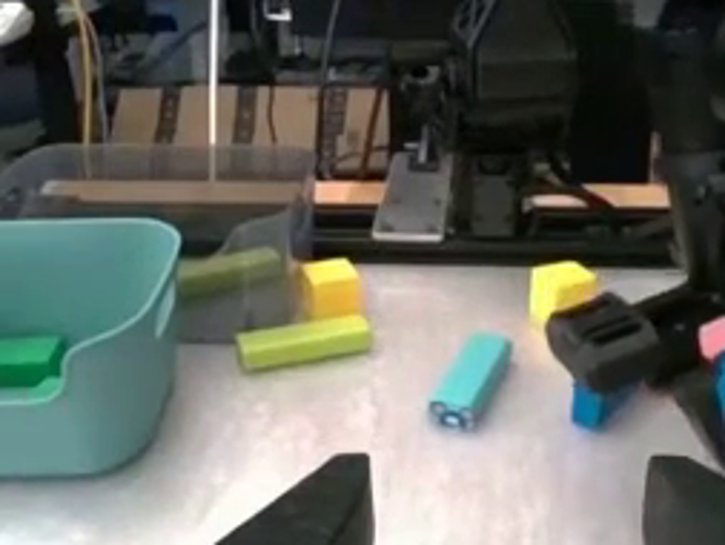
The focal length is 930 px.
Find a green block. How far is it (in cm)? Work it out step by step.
Location: (285, 345)
Opposite edges: (238, 353), (371, 331)
Apparent span = √((371 - 238)² + (353 - 331)²) = 135 px
Real span ≈ 7.5 cm
Depth = focal length · real span / apparent span = 930 · 7.5 / 135 = 51.7 cm
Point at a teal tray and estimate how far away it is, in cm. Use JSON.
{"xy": [67, 276], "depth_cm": 51.1}
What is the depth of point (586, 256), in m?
0.626
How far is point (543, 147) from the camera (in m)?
0.630
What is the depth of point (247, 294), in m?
0.532
